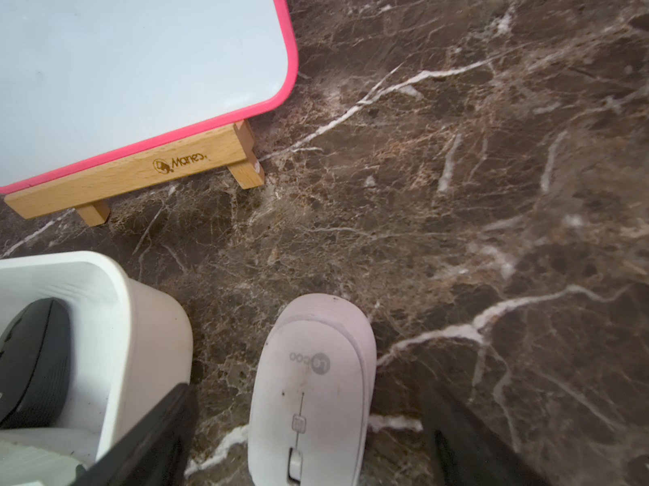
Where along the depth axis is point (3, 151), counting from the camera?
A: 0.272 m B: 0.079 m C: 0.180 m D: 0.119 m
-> C
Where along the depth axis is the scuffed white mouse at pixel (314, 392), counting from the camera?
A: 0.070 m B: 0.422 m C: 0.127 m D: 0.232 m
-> C
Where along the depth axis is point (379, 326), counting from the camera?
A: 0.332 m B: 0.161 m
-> B
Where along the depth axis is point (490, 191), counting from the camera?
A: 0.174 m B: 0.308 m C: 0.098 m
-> A
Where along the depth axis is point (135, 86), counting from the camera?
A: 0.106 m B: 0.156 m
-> B
